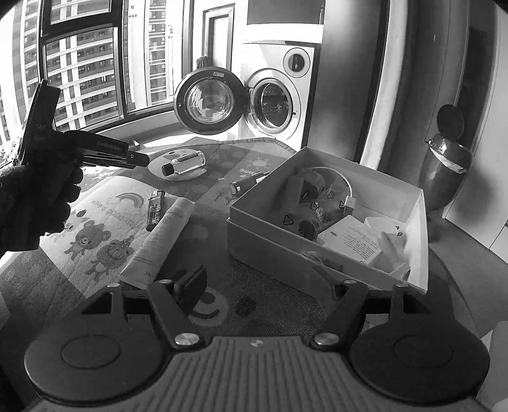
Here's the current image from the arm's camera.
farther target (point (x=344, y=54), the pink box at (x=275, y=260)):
point (x=344, y=54)
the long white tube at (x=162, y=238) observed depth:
250 millimeters
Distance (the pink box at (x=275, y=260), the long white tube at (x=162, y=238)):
129 millimeters
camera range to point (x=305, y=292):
224 millimeters
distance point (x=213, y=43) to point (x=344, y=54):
1249 millimeters
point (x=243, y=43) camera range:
1329 millimeters
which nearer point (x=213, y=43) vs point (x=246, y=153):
point (x=246, y=153)
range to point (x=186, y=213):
285 millimeters
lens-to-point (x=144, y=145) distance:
1798 millimeters
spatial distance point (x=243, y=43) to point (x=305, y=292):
1682 millimeters
